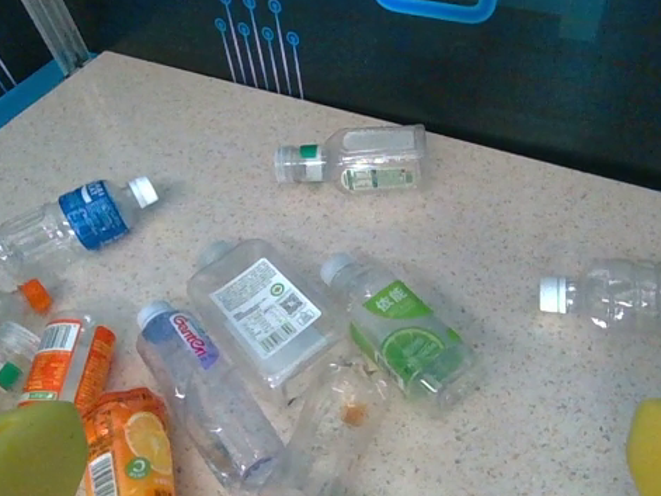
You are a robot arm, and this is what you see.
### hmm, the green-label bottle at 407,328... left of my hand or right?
Right.

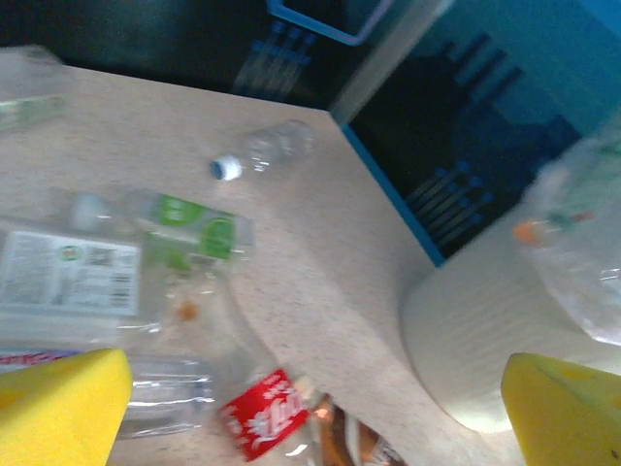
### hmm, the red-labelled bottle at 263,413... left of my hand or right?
Left.

